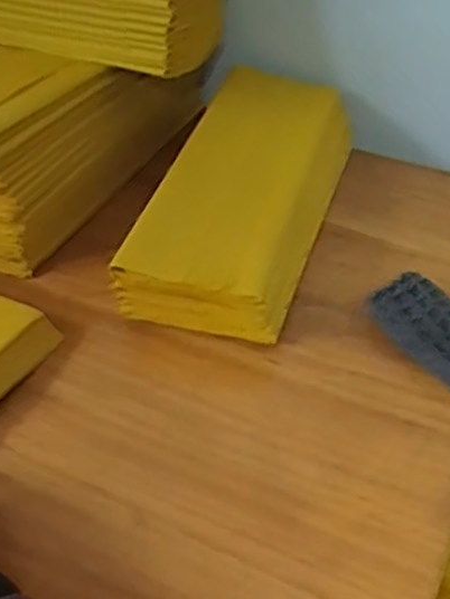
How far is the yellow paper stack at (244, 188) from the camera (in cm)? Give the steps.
Endpoints: (281, 77), (183, 328)
Physical span: about 24.4 cm
Span in pixels = sqrt((281 - 183)^2 + (328 - 77)^2) = 269 px
Focal length: about 690 px
Distance = focal length * physical span / span in pixels = 690 * 24.4 / 269 = 62.6 cm
